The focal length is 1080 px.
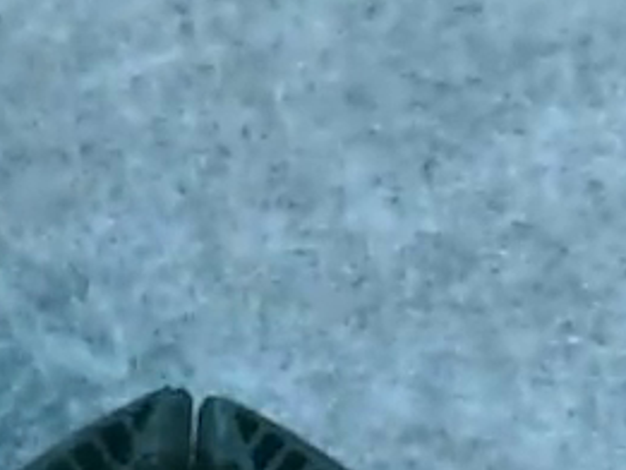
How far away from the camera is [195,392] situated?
138mm

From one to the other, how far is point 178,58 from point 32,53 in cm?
2.0

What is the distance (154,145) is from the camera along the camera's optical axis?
14.2 centimetres

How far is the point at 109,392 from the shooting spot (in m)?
0.138

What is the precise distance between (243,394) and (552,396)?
39 mm

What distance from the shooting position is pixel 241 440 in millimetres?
118

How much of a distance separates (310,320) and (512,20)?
0.047 metres

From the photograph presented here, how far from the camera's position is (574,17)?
0.143m

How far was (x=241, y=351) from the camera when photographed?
0.138 metres

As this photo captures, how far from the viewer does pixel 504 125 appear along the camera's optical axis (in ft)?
0.464

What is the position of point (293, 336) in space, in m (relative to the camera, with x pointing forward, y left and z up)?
(0.139, 0.002, -0.013)

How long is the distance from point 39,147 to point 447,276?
0.056 meters

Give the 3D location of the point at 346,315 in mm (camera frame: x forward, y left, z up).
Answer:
(139, -4, -10)

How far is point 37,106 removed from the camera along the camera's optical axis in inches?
5.64

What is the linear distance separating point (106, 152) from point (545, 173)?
5.7cm

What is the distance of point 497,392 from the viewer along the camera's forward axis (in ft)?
0.450

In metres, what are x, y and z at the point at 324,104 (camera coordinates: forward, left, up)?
(0.142, -0.002, 0.017)

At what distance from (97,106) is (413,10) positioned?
1.73 inches
